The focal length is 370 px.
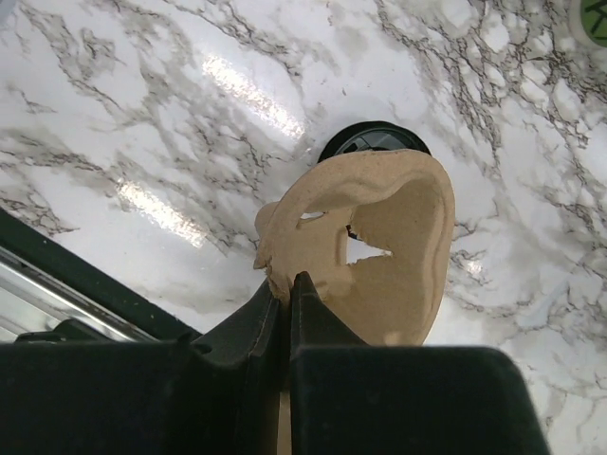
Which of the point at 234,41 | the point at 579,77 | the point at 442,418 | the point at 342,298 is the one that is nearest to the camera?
the point at 442,418

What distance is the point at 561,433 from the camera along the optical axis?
41.6 cm

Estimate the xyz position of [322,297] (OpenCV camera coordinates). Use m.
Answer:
(0.008, 0.033, 0.186)

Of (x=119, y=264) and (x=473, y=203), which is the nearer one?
(x=119, y=264)

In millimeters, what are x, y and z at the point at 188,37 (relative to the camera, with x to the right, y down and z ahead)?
(-89, -147, 279)

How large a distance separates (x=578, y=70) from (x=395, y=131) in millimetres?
198

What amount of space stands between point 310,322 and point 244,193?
9.11 inches

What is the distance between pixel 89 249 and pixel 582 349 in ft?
1.633

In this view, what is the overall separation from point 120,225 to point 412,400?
12.37 inches

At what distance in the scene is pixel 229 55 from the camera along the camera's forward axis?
285 mm

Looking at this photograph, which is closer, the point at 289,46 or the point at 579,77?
the point at 289,46

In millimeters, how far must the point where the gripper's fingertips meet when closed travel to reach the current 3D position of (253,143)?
181

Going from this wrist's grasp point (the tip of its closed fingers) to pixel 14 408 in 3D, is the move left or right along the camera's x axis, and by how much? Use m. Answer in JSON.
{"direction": "left", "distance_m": 0.018}

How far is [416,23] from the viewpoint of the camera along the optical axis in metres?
0.300

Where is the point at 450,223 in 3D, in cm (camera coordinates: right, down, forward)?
(6.5, -0.4, 16.5)

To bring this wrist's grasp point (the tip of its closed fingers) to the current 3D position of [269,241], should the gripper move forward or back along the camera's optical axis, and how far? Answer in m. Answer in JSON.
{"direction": "back", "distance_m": 0.038}

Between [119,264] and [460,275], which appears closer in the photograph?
[119,264]

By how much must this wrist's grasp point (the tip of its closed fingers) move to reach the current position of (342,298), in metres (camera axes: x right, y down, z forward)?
(0.025, 0.015, 0.040)

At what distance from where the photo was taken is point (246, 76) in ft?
0.953

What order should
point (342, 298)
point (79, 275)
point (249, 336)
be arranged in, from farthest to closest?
point (79, 275) > point (342, 298) > point (249, 336)

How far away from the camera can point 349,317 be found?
0.186 meters

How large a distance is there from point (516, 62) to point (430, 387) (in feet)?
1.221

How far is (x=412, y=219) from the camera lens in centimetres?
16.7

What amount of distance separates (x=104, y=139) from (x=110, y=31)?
0.078 meters

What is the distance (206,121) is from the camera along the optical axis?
29.3 cm

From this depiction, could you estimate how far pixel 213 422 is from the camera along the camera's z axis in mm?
44

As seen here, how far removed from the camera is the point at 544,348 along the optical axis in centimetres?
38.8
